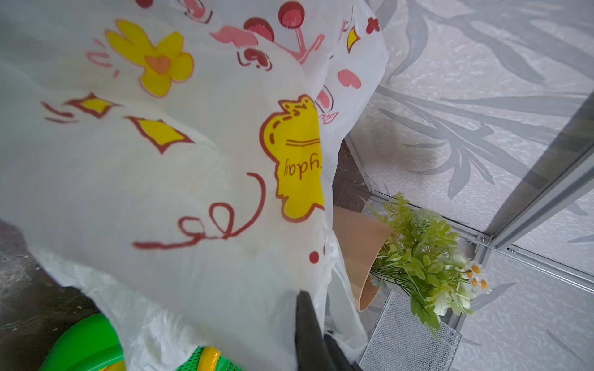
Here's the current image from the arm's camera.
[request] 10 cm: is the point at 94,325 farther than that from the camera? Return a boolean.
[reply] True
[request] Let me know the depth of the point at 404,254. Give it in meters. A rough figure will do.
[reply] Looks like 0.36 m.
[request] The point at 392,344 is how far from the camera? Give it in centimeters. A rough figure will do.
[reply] The depth is 64 cm.
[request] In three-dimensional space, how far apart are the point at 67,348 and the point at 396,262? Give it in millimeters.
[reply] They're about 463 mm apart.
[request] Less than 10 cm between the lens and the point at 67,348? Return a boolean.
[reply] False
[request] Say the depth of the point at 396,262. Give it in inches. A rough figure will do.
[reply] Maybe 16 in.
